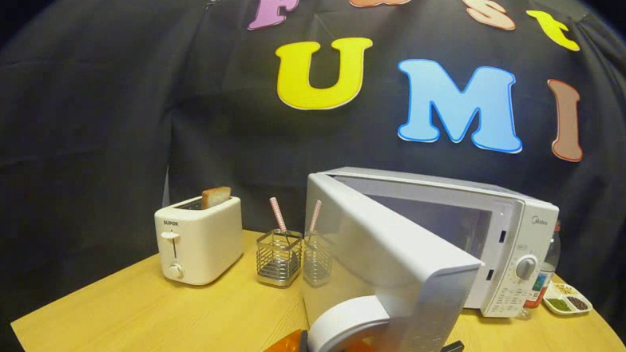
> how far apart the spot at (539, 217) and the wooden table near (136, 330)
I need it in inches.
26.4 in.
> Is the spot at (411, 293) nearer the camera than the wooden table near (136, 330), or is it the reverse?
The spot at (411, 293).
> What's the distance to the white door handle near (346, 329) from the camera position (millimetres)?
93 mm.
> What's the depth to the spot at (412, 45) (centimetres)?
67.3 cm.
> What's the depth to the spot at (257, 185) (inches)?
33.4 in.
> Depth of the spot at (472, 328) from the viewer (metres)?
0.302 m.
